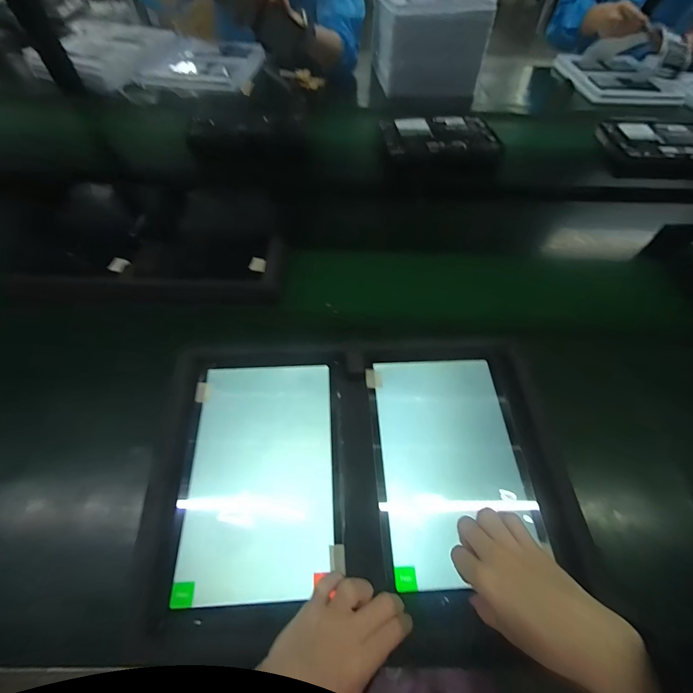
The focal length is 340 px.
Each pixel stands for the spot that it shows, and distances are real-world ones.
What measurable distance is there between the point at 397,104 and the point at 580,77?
0.525 m

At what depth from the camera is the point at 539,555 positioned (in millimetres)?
269

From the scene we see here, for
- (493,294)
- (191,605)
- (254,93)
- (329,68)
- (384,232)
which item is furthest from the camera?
(329,68)

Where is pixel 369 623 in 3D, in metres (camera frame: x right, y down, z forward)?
(0.018, 0.212, 0.258)

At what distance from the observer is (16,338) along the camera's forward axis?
610mm

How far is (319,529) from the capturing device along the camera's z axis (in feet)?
1.106

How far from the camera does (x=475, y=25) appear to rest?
782 millimetres

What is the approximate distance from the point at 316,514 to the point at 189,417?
0.179m

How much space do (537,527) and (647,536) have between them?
111 mm

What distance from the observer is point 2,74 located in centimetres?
107.2

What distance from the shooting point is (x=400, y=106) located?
913 millimetres

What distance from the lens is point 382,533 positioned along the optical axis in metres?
0.332

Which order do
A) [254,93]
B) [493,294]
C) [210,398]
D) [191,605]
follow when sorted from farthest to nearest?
[254,93] > [493,294] > [210,398] > [191,605]

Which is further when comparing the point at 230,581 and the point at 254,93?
the point at 254,93

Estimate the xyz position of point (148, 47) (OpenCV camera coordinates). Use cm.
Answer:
(-55.3, -83.4, 93.7)

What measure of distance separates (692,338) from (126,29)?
1.706 m

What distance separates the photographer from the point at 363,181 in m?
0.715

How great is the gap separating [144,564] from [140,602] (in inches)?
1.11

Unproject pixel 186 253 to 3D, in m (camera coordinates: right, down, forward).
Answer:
(-0.241, -0.141, 0.506)

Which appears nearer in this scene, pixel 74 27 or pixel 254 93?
pixel 254 93

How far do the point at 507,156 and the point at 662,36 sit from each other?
1.416 feet

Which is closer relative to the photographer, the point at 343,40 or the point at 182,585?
the point at 182,585

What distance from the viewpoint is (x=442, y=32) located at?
79.5 cm
